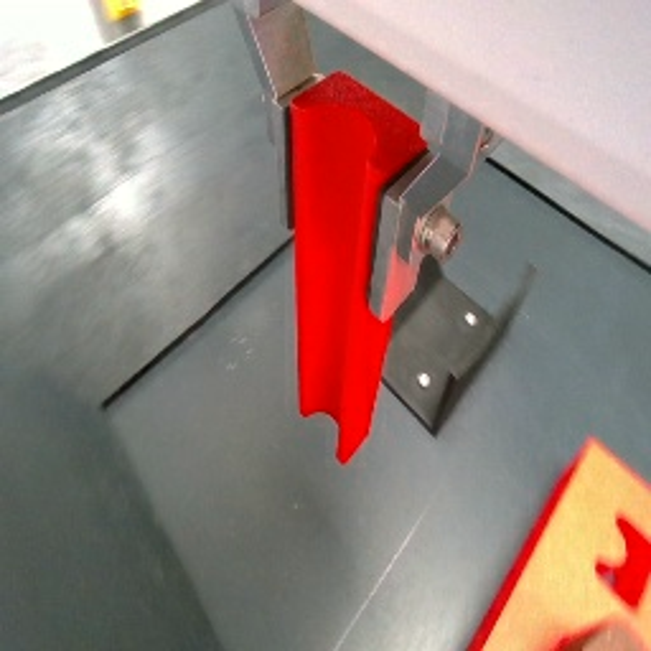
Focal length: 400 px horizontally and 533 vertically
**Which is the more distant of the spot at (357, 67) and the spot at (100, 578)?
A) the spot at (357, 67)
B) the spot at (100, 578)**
A)

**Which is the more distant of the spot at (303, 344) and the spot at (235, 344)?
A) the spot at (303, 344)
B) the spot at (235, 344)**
B)

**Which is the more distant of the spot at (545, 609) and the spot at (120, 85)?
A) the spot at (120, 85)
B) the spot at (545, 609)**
A)

